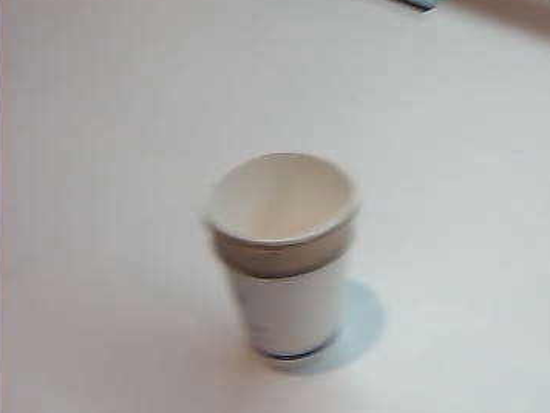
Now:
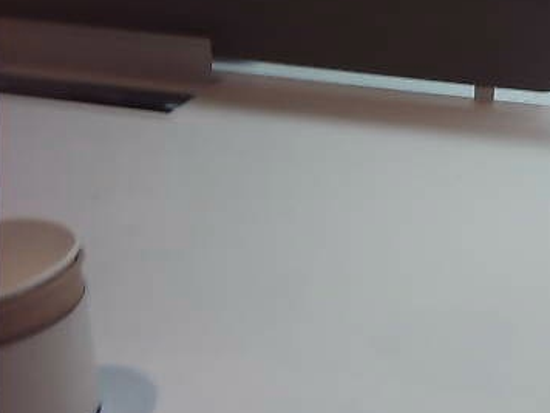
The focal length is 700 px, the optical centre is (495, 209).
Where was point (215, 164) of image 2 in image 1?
[459, 80]
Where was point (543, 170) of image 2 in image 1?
out of view
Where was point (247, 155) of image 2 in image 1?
[489, 76]
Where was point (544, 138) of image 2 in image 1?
out of view
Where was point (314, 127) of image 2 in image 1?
out of view
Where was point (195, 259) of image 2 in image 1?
[431, 184]
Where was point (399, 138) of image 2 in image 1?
out of view
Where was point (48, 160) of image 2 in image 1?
[316, 43]
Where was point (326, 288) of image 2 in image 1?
[545, 248]
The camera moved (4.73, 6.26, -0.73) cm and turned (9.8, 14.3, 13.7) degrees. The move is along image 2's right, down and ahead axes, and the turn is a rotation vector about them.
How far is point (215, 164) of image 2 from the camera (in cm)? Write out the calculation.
Same point in image 1: (459, 80)
Lens distortion: small
Corrected for the turn = (459, 80) rotated by (-9.8, -14.3, -13.7) degrees = (264, 231)
Shift in y = 231 − 164 = 67 px
Pixels from centre = 231 − 209 = 22 px
Depth = (focal length × move down − pixels from centre × move ahead) ÷ shift = (700 × 6.26 − 22 × (-0.73)) ÷ 67 = (4382 − (-16.06)) ÷ 67 = 4398.06 ÷ 67 = 65.6 cm
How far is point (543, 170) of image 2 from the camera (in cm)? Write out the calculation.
Same point in image 1: out of view, so can't triangulate
Depth by eye ≈ 67.4 cm
